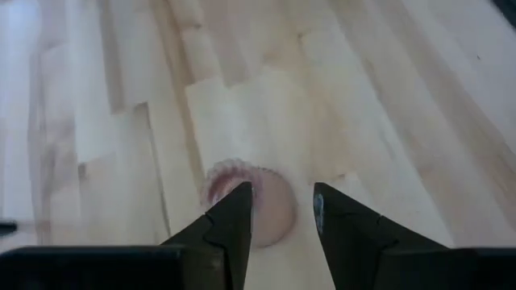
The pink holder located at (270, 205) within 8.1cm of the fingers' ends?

no

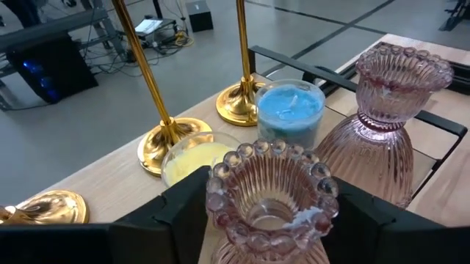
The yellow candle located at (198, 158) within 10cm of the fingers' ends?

yes

